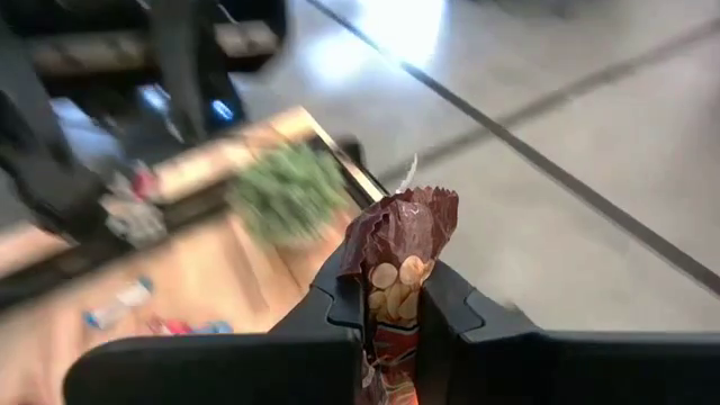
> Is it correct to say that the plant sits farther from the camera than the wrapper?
yes
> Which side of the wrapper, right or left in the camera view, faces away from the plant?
right
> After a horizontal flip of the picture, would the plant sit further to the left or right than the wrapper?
right
